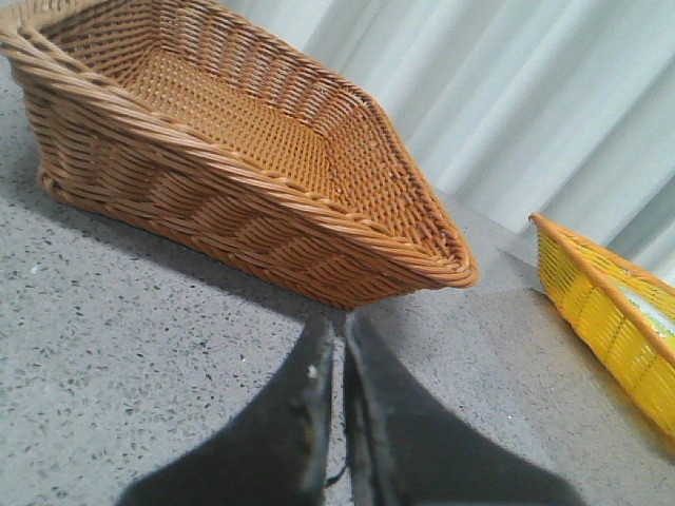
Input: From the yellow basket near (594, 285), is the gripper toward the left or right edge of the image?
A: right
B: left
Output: B
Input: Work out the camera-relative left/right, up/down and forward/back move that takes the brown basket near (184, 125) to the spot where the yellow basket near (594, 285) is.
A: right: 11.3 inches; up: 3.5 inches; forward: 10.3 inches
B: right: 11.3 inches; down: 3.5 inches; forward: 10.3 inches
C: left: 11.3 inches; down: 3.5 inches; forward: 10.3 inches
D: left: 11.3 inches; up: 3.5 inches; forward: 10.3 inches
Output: B
